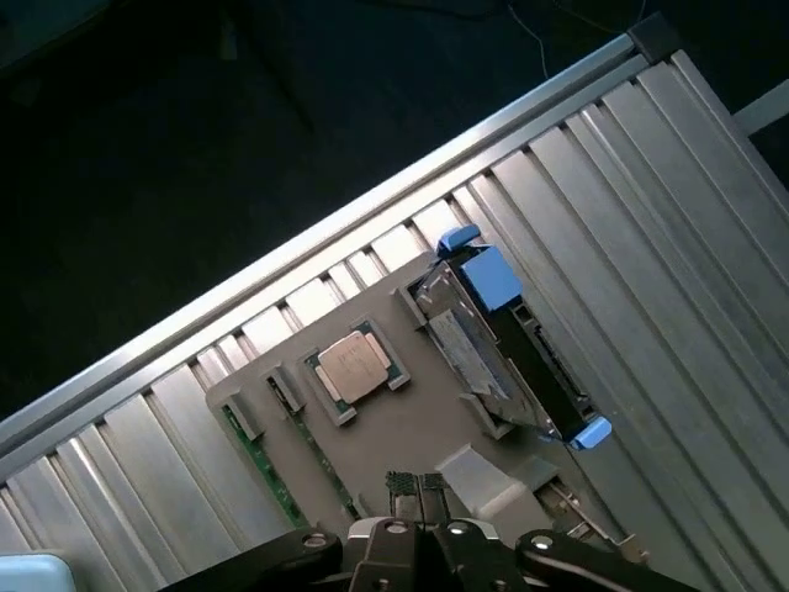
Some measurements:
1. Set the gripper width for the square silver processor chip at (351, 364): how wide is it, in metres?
About 0.038 m.
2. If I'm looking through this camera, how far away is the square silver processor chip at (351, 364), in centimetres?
About 35.4 cm.
